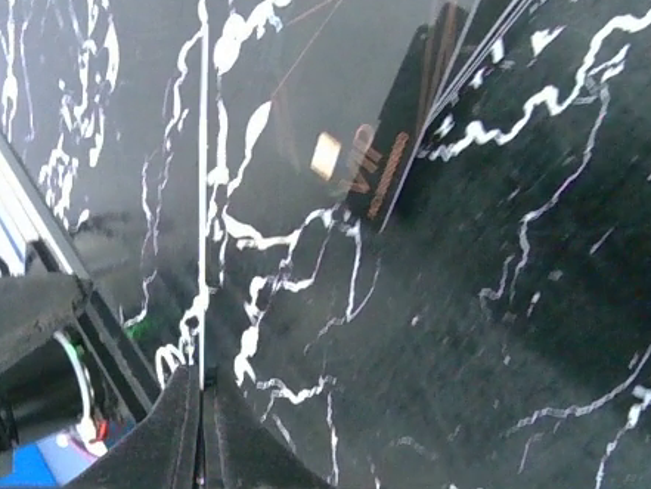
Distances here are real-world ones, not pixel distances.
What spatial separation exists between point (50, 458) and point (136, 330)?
1.008 ft

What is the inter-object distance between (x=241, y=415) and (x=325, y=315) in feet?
0.364

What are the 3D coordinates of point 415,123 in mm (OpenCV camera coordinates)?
(22, -30, 171)

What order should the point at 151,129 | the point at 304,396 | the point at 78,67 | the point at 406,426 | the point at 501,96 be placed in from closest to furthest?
1. the point at 501,96
2. the point at 406,426
3. the point at 304,396
4. the point at 151,129
5. the point at 78,67

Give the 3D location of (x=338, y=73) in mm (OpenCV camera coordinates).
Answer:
(3, -47, 185)

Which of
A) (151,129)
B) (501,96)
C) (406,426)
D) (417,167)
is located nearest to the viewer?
(501,96)

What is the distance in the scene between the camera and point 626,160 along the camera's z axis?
0.451 ft

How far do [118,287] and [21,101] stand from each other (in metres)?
0.144

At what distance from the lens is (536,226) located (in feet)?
0.506

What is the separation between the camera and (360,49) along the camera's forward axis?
0.177m

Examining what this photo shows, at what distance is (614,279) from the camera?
0.473 feet

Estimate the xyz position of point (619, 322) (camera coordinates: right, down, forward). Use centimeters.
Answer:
(6.0, 1.7, 14.5)

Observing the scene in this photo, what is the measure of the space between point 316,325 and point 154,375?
148mm

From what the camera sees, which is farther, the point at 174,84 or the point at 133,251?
the point at 133,251

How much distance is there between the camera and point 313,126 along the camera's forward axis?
0.197 metres

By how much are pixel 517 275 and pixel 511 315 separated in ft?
0.035

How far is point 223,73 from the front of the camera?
22.3 centimetres

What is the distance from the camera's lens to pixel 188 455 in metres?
0.085

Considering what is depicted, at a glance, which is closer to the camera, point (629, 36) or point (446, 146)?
point (629, 36)

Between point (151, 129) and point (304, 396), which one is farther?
point (151, 129)

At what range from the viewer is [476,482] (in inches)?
7.27

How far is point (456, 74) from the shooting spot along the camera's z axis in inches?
6.26

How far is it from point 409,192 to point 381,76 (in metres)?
0.031
